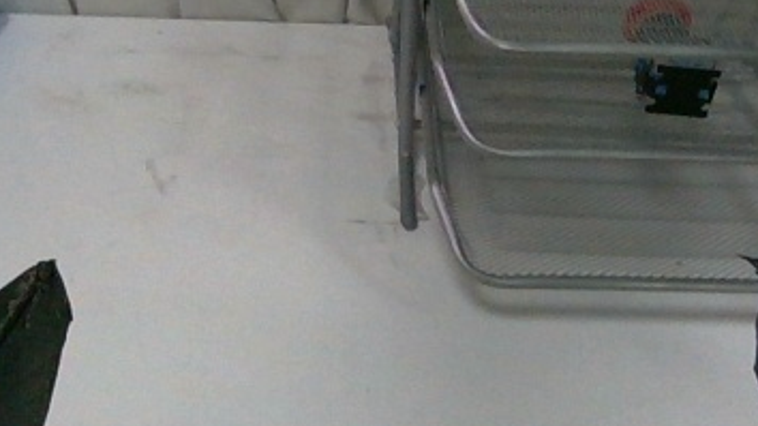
In a straight line, how far is the button at (x=675, y=82) from the fingertips? Tell me briefly.
Around 44.7 cm, I'd say.
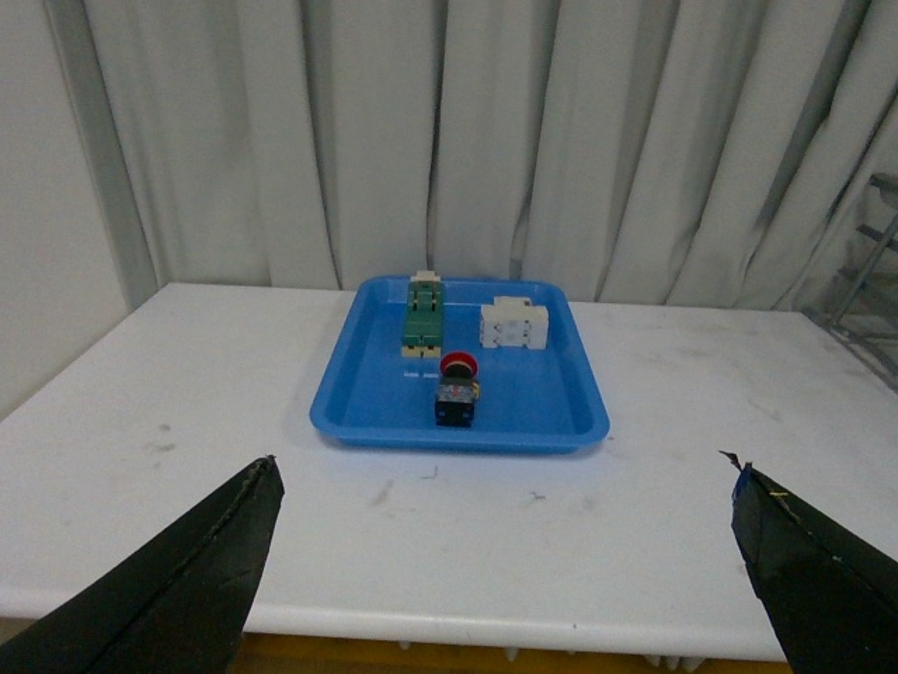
In a straight line, how far is the button at (x=456, y=392) from the fingertips? Tell me briefly.
Around 40.8 cm, I'd say.
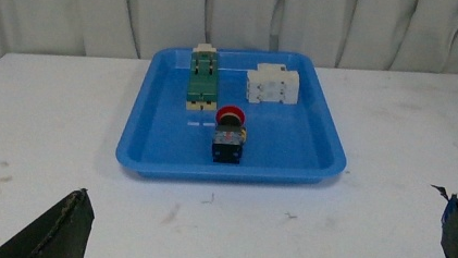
In a straight line, how far is the tray at (x=158, y=151) from the fingertips? Tell me briefly.
Around 44.4 cm, I'd say.
